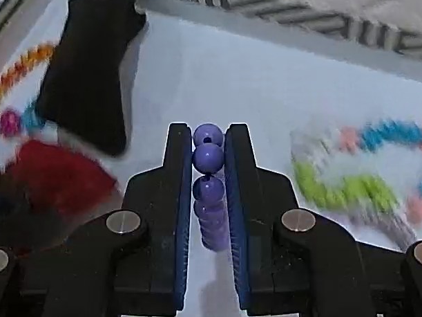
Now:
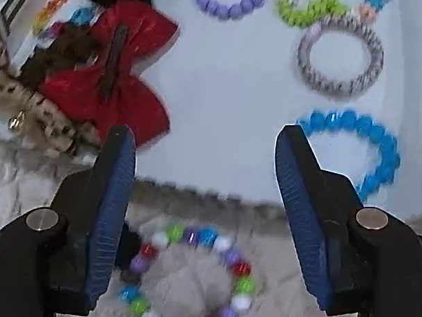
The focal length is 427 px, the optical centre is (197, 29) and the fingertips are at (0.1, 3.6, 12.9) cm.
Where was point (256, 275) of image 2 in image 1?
out of view
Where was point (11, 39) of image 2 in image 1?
out of view
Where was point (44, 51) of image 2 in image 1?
out of view
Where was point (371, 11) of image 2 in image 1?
out of view
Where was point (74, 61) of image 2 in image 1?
[14, 191]
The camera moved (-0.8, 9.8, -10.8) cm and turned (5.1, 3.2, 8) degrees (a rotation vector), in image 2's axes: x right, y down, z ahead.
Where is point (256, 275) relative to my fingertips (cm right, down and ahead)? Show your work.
In image 1: out of view, so can't triangulate
Depth ≈ 19.2 cm
Right of the camera ≈ 3.0 cm
Down from the camera ≈ 12.6 cm
Offset = (right, down, depth) - fingertips = (3.0, 12.6, 19.2) - (0.1, 3.6, 12.9) = (2.9, 9.0, 6.3) cm
Would closing now pinch that exact spot? no
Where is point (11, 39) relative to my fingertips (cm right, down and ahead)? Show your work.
In image 1: out of view, so can't triangulate
Depth ≈ 33.8 cm
Right of the camera ≈ -15.8 cm
Down from the camera ≈ 0.9 cm
Offset = (right, down, depth) - fingertips = (-15.8, 0.9, 33.8) - (0.1, 3.6, 12.9) = (-15.9, -2.7, 20.9) cm
Would closing now pinch that exact spot? no
